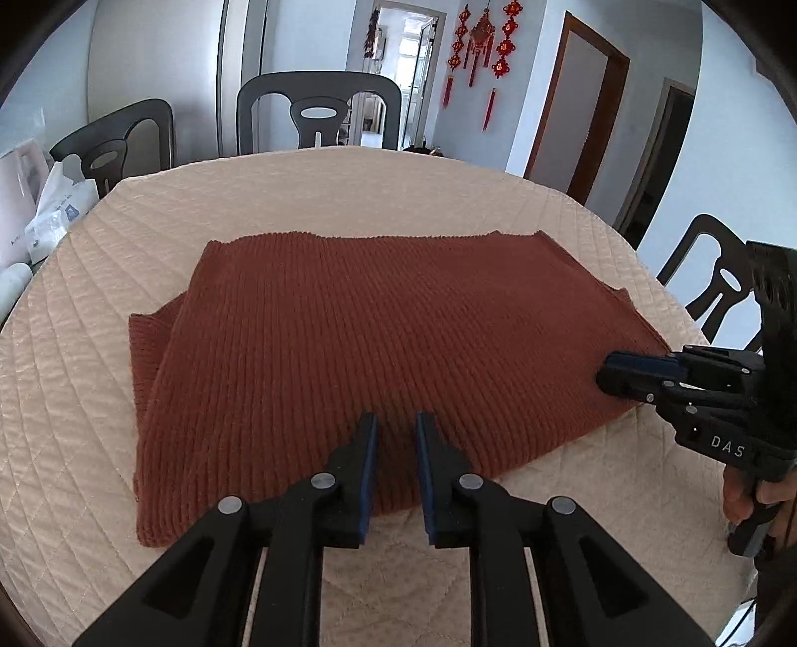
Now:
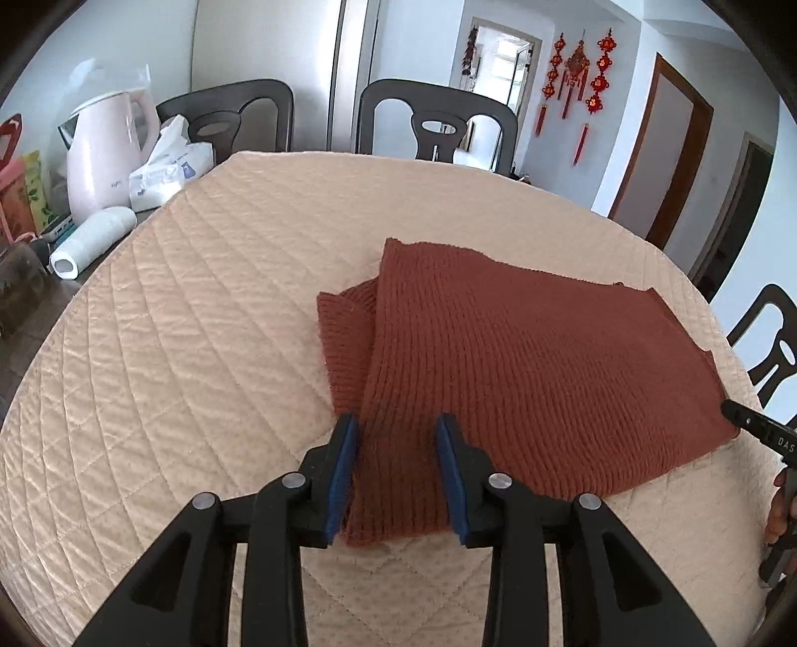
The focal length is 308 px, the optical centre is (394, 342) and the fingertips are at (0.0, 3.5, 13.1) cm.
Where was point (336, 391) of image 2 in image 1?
[140, 410]
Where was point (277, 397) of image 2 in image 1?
[107, 419]
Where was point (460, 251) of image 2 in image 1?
[286, 236]
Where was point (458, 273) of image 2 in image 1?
[279, 261]
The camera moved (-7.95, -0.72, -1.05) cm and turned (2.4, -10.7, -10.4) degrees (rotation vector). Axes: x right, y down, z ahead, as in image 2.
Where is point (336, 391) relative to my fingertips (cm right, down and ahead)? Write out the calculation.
Same point in image 1: (140, 410)
Lens distortion: too large to triangulate
Depth by eye ≈ 13.6 cm
Right of the camera = (x - centre x) · depth / focal length = (336 - 394) · 13.6 / 308 = -2.6 cm
Down from the camera = (y - centre y) · depth / focal length = (391 - 342) · 13.6 / 308 = 2.2 cm
From the fingertips = (right, down, depth) - fingertips = (-2.6, 2.2, 13.6) - (0.0, 3.5, 13.1) = (-2.6, -1.3, 0.5) cm
Between the fingers? maybe
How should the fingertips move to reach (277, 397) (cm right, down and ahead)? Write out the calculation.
Same point in image 1: (107, 419)
Lens distortion: too large to triangulate
Depth by eye ≈ 14.4 cm
Right of the camera ≈ -5.8 cm
Down from the camera ≈ 2.8 cm
From the fingertips = (right, down, depth) - fingertips = (-5.8, 2.8, 14.4) - (0.0, 3.5, 13.1) = (-5.8, -0.7, 1.3) cm
Between the fingers? no
